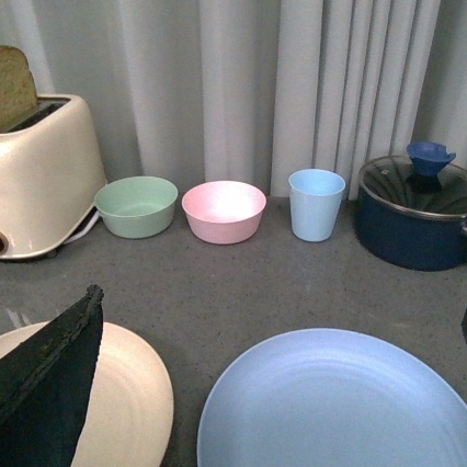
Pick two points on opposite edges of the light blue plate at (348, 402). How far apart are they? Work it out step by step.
Actual size ≈ 21.1 cm
Edges: (207, 397), (460, 397)
Size in pixels = 460 − 207 = 253 px
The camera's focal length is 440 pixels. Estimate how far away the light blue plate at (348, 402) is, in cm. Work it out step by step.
Distance = focal length × actual size / size in pixels = 440 × 21.1 / 253 = 36.7 cm
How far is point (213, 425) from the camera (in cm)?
34.4
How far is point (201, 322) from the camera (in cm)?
47.0
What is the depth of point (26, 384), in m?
0.070
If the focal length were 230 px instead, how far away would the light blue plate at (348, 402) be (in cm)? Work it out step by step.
Distance = focal length × actual size / size in pixels = 230 × 21.1 / 253 = 19.2 cm
